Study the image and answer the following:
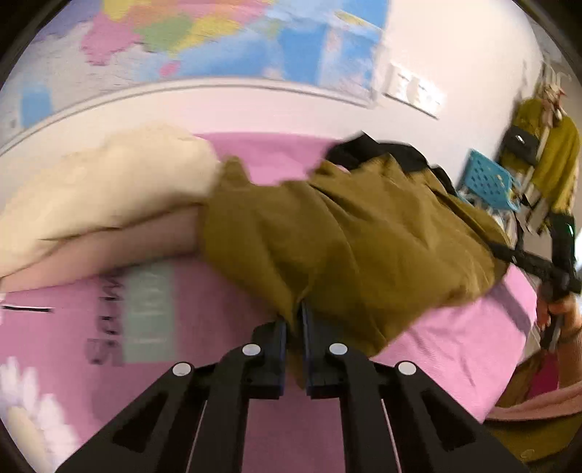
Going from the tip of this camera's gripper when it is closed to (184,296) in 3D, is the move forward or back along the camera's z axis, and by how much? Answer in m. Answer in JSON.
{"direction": "forward", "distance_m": 0.025}

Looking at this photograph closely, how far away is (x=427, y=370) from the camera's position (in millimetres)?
144

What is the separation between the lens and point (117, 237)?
0.146m

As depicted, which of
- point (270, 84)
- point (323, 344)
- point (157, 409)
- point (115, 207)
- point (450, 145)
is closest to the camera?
point (157, 409)

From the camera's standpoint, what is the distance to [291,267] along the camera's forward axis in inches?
5.04

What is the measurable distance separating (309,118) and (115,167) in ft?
1.201

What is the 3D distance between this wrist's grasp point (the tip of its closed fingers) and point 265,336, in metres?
0.043

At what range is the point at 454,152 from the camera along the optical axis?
0.597m

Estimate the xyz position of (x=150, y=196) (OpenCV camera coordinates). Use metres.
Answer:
(-0.115, -0.044, 0.156)

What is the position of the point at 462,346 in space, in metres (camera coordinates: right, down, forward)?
(0.177, 0.100, 0.163)

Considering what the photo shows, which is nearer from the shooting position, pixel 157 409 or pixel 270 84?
pixel 157 409

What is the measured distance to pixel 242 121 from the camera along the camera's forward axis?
1.143ft

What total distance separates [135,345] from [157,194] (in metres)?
0.120

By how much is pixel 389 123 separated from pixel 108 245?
23.53 inches

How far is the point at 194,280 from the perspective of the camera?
169 millimetres

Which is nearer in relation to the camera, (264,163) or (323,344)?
(323,344)

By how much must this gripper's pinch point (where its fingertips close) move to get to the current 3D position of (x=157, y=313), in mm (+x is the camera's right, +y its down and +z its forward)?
(-98, 12, 9)

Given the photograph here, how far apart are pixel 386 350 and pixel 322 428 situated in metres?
0.084

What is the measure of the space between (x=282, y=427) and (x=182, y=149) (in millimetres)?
260

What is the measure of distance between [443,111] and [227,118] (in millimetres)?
615

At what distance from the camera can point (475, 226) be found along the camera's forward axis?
285 mm

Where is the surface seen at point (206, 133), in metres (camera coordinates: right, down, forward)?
(-0.147, -0.203, 0.336)

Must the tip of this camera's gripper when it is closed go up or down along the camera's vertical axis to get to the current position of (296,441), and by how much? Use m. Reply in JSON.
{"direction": "down", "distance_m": 0.077}

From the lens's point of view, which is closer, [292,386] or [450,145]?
[292,386]

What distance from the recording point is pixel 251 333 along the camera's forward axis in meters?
0.145

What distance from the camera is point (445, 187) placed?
1.399ft

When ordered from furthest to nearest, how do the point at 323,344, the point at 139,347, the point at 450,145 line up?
the point at 450,145 > the point at 139,347 > the point at 323,344
